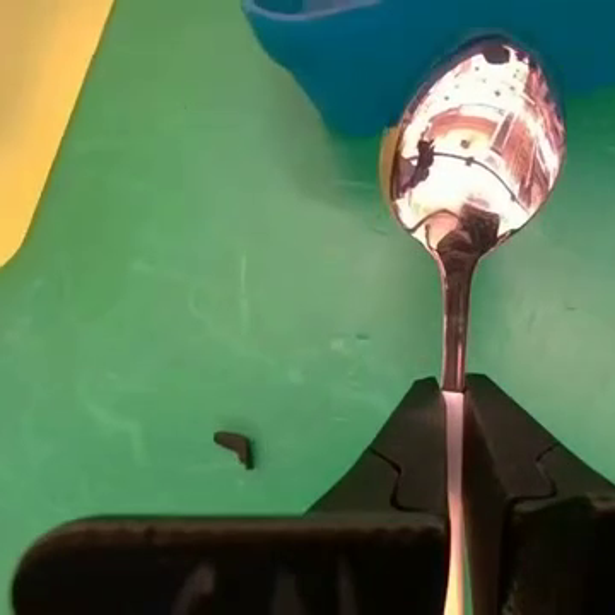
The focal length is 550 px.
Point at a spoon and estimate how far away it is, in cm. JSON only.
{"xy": [475, 139], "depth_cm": 10.7}
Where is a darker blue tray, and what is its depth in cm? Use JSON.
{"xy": [359, 48], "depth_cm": 14.1}
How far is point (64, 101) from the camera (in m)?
0.198
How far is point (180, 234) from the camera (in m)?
0.190
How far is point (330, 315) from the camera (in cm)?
17.9
